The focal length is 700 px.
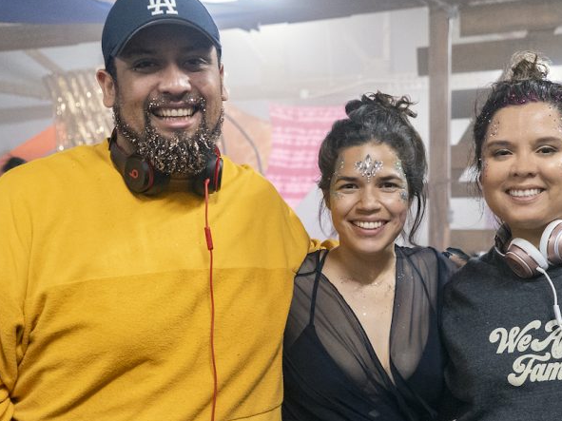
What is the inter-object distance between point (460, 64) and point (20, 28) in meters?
4.31

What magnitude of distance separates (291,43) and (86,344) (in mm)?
9677

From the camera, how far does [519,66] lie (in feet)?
5.22

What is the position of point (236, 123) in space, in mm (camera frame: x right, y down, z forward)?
(-583, -1159, 9347)

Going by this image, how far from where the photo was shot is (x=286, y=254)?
5.82 feet

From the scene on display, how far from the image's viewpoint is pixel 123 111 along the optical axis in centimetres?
159

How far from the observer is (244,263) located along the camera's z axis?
1.59m

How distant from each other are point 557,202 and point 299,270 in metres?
0.71

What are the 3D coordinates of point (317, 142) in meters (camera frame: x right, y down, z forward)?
(0.48, -0.90, 9.15)

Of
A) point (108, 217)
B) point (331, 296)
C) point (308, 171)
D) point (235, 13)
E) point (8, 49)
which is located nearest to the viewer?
point (108, 217)

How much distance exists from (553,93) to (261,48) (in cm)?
929

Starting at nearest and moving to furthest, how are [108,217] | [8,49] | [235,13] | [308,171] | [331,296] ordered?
[108,217] → [331,296] → [235,13] → [8,49] → [308,171]

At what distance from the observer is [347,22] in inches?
414

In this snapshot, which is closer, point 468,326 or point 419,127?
point 468,326

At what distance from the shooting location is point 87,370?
1.46 metres

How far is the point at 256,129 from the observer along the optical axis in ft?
30.6

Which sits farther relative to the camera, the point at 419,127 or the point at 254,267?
the point at 419,127

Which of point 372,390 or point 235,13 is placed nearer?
point 372,390

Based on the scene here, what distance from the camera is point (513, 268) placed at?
1478mm

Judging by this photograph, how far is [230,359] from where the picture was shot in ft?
5.00

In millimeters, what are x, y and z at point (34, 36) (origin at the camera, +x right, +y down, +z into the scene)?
(-2376, -1688, 7038)

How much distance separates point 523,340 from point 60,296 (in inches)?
37.4

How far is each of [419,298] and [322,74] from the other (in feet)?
27.6
